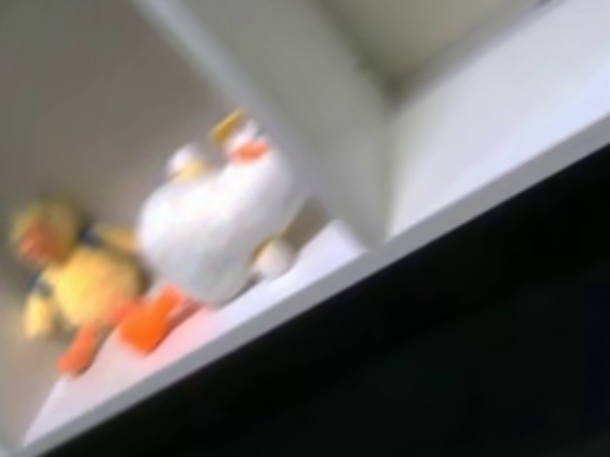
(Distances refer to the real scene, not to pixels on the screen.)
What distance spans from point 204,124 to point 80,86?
9.3cm

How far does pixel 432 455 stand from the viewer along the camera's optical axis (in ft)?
1.051

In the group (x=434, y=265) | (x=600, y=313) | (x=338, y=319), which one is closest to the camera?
(x=600, y=313)

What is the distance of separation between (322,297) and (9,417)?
0.883ft

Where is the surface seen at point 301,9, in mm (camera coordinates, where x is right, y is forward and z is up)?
(-3, 402, 129)

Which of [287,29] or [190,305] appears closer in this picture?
[287,29]

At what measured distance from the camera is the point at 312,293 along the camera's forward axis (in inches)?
13.19

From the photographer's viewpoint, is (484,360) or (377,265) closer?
(377,265)

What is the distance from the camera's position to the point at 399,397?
0.369 meters

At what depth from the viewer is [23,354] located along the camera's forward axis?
489mm

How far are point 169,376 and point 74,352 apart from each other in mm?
135

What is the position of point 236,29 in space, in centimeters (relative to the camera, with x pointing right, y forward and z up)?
(-3.1, 30.0, 8.8)

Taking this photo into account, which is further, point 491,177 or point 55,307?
point 55,307

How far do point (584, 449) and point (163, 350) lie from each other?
236 mm

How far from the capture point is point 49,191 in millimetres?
517

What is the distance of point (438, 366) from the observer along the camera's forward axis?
0.368 metres

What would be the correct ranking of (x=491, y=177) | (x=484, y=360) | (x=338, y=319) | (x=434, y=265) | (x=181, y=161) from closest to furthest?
(x=491, y=177), (x=484, y=360), (x=181, y=161), (x=434, y=265), (x=338, y=319)

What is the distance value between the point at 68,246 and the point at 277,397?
0.191m

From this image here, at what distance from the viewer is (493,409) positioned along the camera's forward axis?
1.043ft

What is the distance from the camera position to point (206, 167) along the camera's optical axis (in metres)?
0.378

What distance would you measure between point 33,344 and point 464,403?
336 millimetres

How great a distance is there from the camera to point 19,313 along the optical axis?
0.507 meters

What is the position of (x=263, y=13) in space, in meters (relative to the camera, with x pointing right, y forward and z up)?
(-0.022, 0.341, 0.108)
